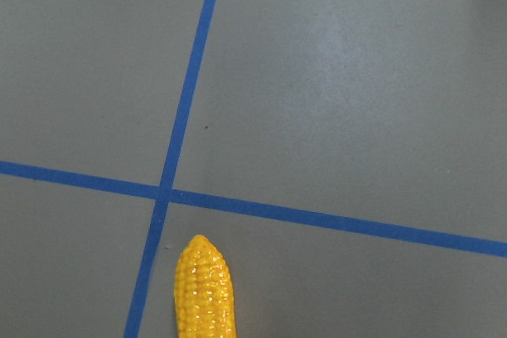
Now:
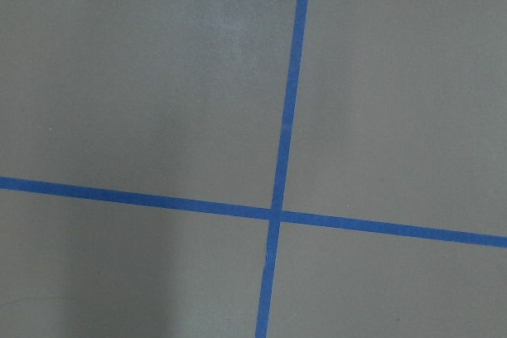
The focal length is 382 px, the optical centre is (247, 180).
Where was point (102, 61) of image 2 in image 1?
[500, 97]
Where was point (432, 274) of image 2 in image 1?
out of view
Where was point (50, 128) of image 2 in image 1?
[447, 171]
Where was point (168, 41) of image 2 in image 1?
out of view
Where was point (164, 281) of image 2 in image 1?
out of view
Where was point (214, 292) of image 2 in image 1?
out of view
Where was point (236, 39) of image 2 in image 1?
out of view
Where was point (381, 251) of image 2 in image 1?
out of view
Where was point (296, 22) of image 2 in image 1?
out of view
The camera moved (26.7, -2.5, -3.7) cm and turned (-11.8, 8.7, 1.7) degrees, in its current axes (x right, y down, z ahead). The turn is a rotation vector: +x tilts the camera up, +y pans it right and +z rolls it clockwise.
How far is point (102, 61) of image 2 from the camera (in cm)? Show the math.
Match in image 1: (500, 97)
Lens distortion: small
With the camera's turn undone = (500, 97) rotated by (11.8, -8.7, -1.7) degrees = (434, 14)
Parallax in x = 434 - 102 = 332 px
Pixels from centre = 434 - 247 = 187 px
Depth = (focal length × move right - pixels from centre × move ahead) / parallax = (382 × 26.7 - 187 × (-3.7)) / 332 = (10199.4 - (-691.9)) / 332 = 10891.3 / 332 = 32.8 cm
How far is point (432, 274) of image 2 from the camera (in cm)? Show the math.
Match in image 1: out of view, so can't triangulate
Estimated depth ≈ 35.0 cm
